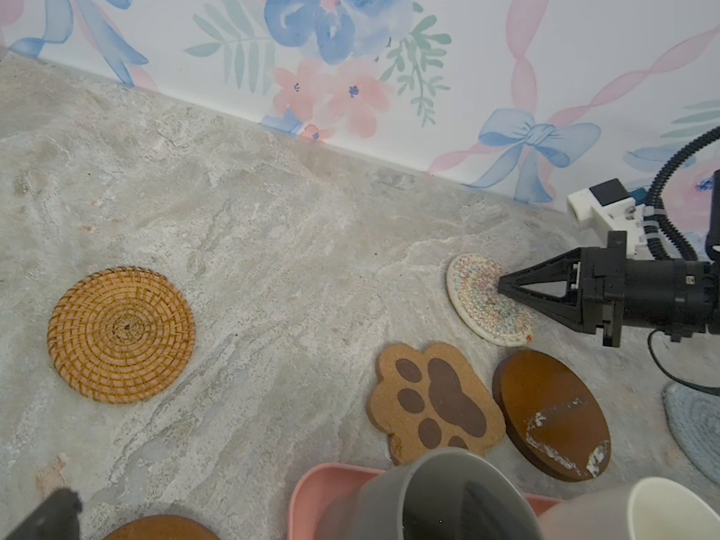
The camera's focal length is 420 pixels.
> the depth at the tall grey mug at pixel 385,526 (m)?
0.209m
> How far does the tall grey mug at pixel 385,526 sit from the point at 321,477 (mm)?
100mm
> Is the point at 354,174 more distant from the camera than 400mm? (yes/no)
yes
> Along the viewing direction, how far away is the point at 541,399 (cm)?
42.5cm
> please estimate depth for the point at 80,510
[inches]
9.0in
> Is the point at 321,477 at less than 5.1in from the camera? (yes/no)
no
